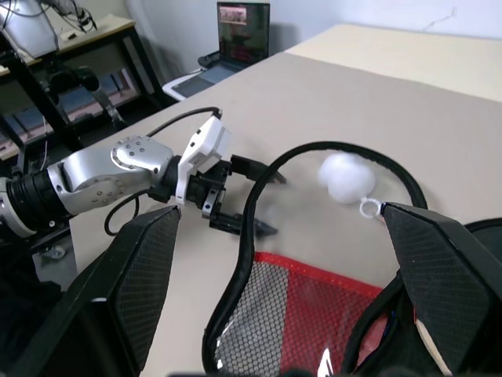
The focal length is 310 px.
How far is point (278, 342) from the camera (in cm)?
24.6
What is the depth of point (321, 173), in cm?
37.7
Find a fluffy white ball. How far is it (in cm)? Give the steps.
Pixel: (349, 180)
Edge pixels: (326, 160), (365, 196)
Size in the image = √((365 - 326)² + (196 - 160)²) = 53 px
Physical size ≈ 5.9 cm
Depth = focal length · physical size / size in the image = 310 · 5.9 / 53 = 34.5 cm
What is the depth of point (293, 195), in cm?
38.0
